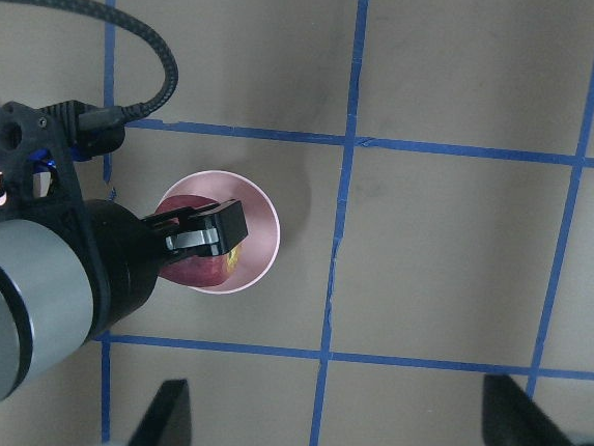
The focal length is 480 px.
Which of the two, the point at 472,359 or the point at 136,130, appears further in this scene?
the point at 472,359

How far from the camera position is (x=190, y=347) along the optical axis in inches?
21.22

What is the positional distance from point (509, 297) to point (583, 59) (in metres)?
0.25

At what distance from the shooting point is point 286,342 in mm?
537

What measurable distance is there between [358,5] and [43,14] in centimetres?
30.5

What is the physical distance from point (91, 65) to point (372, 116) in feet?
0.93

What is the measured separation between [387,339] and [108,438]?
0.34 metres

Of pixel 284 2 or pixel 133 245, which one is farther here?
pixel 284 2

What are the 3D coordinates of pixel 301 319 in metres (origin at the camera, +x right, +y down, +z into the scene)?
(0.005, 0.107, 0.531)

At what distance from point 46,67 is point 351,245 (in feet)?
1.17

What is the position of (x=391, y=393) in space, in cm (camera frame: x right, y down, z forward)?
(10.7, 19.4, 55.0)

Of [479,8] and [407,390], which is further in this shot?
[407,390]

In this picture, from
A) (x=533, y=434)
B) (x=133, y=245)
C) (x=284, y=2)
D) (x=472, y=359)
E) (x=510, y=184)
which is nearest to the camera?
(x=533, y=434)

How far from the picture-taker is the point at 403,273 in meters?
0.52

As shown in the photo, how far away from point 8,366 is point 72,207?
8.0cm

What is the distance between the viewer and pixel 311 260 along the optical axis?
0.52 m

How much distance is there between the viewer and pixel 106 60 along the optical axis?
0.47 meters

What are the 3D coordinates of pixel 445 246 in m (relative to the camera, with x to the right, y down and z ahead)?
(0.157, 0.025, 0.511)

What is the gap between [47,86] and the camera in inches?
18.74

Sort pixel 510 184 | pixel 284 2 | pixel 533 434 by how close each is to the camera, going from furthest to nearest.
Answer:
pixel 510 184 > pixel 284 2 > pixel 533 434

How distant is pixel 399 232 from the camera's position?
1.666 feet

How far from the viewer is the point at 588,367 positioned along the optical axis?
54.3 centimetres

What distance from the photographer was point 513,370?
0.54m
